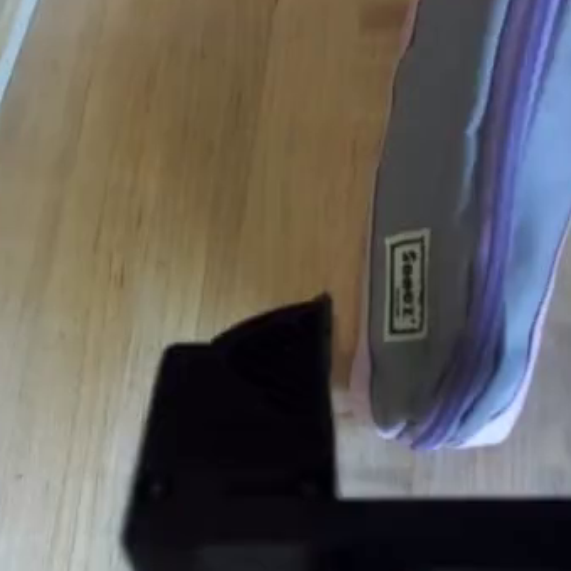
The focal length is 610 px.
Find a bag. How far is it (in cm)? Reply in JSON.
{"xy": [475, 197], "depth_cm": 19.0}
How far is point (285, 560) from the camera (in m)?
0.092
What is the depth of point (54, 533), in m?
0.277
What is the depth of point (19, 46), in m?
0.327
